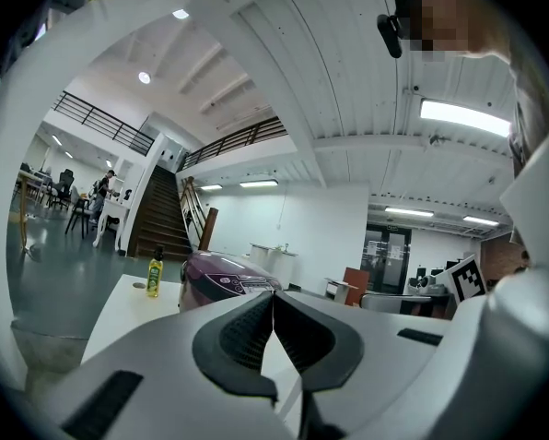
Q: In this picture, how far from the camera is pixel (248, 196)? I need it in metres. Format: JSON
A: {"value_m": 4.28}
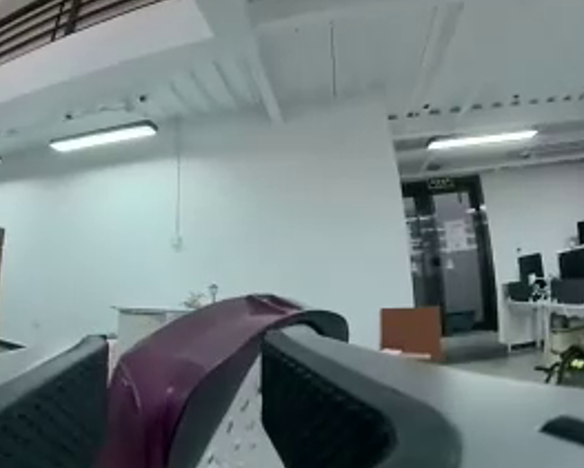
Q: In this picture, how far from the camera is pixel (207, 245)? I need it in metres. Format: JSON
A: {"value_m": 2.94}
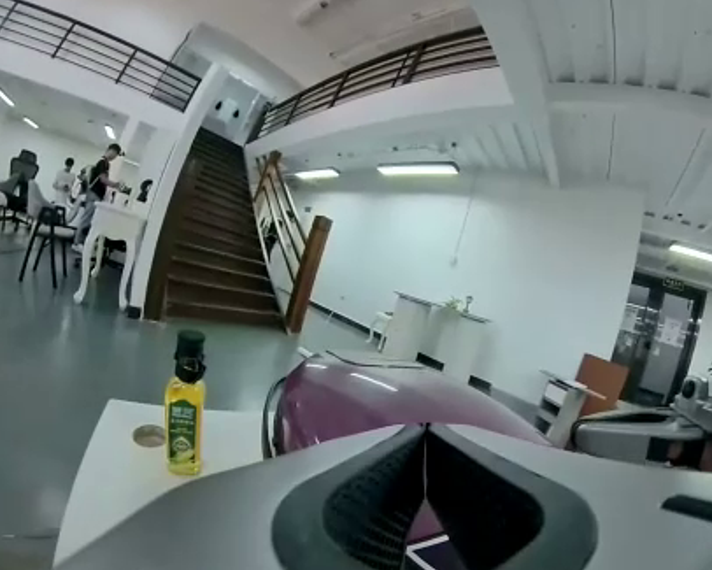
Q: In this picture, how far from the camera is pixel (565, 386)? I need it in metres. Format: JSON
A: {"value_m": 1.63}
